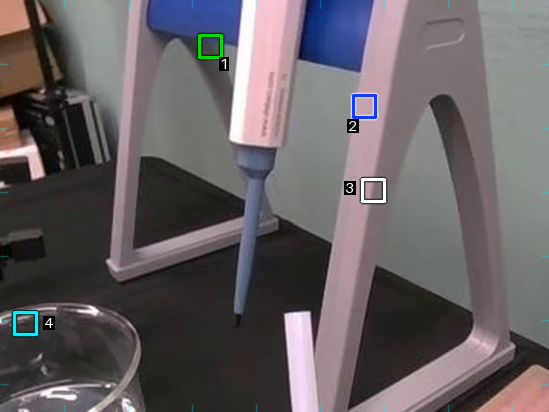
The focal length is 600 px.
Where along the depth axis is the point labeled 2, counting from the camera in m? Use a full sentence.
The estimated depth of the point labeled 2 from the camera is 0.268 m.

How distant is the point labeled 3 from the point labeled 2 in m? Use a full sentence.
distance from the point labeled 2 to the point labeled 3 is roughly 0.038 m

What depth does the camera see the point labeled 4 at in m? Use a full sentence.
The estimated depth of the point labeled 4 from the camera is 0.272 m.

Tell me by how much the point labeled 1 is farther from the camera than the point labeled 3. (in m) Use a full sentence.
The distance from the camera to the point labeled 1 exceeds that to the point labeled 3 by 0.241 m.

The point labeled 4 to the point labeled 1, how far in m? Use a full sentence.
Between the point labeled 4 and the point labeled 1, the distance is 0.306 m.

